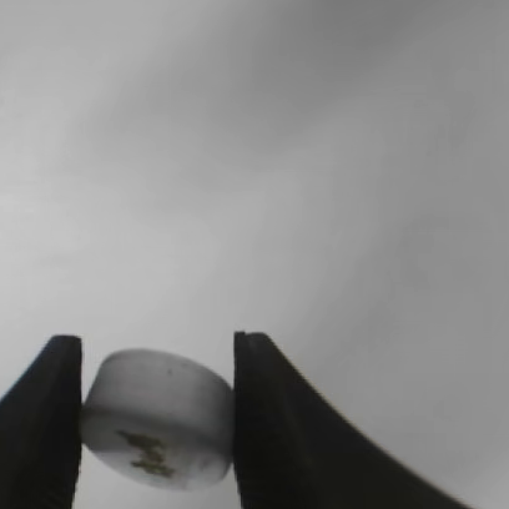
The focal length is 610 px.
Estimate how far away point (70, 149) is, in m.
0.24
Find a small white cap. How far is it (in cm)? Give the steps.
Location: (157, 418)
Edges: (83, 409), (233, 430)
Size in pixels = sqrt((233 - 83)^2 + (430 - 409)^2) = 151 px
Actual size ≈ 2.7 cm
Distance from the camera = focal length * actual size / size in pixels = 610 * 2.7 / 151 = 10.9 cm
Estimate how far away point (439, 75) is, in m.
0.23
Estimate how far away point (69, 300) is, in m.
0.26
